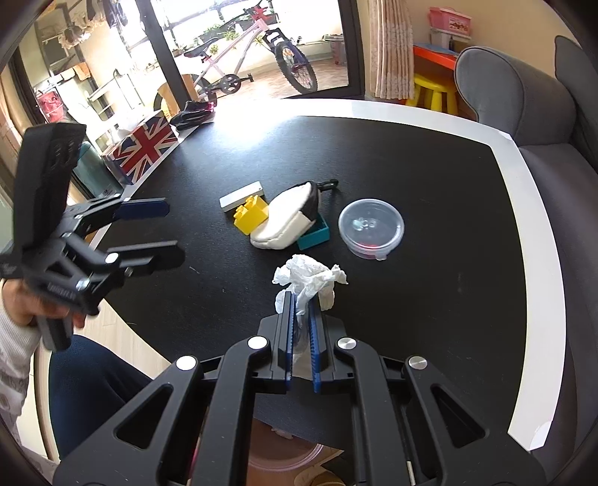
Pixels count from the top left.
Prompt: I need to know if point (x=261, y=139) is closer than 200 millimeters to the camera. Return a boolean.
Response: false

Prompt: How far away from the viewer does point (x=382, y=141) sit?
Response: roughly 309 millimeters

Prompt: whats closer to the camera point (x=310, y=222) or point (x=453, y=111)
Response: point (x=310, y=222)

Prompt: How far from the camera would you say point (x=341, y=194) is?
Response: roughly 261 millimeters

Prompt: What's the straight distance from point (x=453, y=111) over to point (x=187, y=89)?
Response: roughly 1594 millimeters

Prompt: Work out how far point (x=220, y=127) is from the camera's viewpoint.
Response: roughly 448 millimeters

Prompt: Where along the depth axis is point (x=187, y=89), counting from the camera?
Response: roughly 1026 millimeters

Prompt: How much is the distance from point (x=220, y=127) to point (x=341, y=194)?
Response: roughly 355 millimeters

